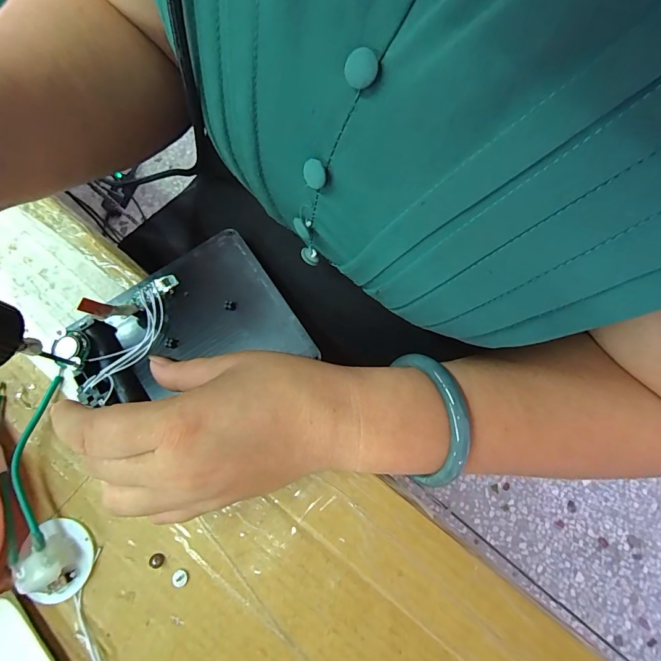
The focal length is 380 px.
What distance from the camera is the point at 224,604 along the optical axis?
21.1cm

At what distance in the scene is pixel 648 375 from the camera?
0.186 metres

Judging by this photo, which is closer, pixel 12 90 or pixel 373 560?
pixel 12 90

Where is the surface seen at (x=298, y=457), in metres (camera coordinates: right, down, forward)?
(-0.015, 0.060, 0.183)

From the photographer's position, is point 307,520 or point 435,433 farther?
point 307,520

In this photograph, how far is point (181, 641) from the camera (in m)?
0.208

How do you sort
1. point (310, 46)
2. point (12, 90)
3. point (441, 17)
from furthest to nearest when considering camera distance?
1. point (12, 90)
2. point (310, 46)
3. point (441, 17)

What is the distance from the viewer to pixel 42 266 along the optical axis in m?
0.264

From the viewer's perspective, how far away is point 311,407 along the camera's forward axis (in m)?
0.182

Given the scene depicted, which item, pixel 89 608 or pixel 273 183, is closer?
pixel 273 183

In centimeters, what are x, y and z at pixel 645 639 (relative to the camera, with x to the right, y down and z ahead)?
(66.9, 65.7, 81.7)

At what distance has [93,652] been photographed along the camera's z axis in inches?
8.18

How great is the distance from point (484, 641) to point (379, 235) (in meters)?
0.217

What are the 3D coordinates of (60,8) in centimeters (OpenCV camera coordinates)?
(-14.2, -17.0, 20.3)

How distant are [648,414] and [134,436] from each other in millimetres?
242

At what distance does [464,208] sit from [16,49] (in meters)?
0.217

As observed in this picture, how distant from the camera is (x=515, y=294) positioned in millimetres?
144

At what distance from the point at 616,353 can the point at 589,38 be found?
152 mm

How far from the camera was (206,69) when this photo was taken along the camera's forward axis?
0.168 metres

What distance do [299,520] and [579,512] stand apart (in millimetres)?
962

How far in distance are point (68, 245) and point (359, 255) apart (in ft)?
0.702

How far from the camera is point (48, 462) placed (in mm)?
233

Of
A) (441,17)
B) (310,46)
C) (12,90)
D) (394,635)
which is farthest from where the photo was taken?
(394,635)
